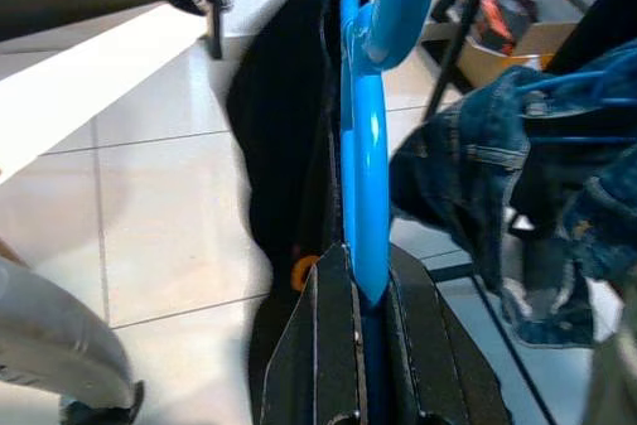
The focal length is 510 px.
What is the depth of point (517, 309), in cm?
49.1
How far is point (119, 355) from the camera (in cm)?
63.1
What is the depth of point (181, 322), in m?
1.047
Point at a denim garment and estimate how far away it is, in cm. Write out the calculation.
Pixel: (607, 197)
Endpoints: (546, 74), (593, 277)
Size in pixels = √((593 − 546)² + (277 − 74)²) = 208 px
True size ≈ 18.4 cm
Depth = focal length × true size ÷ size in pixels = 510 × 18.4 ÷ 208 = 45.1 cm
